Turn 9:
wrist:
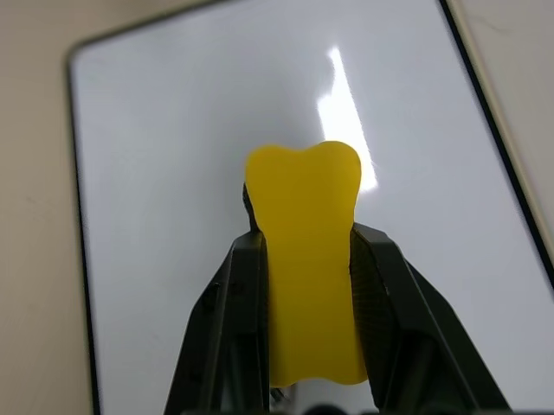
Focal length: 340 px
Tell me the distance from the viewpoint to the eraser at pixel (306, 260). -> 8.7 centimeters
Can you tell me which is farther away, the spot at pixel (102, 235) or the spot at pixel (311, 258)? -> the spot at pixel (102, 235)
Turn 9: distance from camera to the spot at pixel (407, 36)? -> 15.6 centimeters
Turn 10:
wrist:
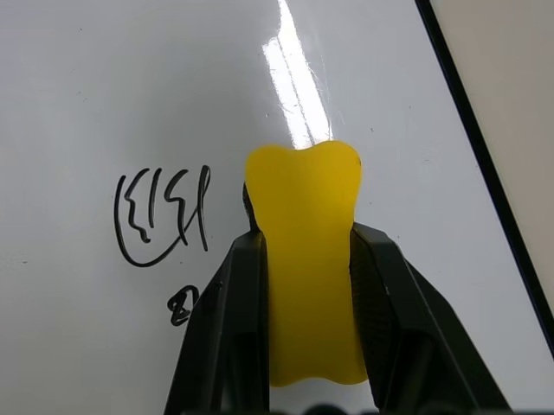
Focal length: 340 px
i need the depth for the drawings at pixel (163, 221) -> 11.9 centimeters
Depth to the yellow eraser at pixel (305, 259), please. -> 8.8 centimeters
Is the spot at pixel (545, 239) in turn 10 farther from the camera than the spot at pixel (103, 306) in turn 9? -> no
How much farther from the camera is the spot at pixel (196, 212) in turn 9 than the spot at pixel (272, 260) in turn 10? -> 6.9 centimeters
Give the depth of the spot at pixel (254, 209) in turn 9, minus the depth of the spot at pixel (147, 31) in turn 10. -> -3.2 centimeters
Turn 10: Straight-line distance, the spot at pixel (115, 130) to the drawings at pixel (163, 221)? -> 3.7 centimeters
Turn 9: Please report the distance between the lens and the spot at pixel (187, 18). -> 17.4 centimeters
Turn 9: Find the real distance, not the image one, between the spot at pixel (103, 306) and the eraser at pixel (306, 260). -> 11.4 centimeters
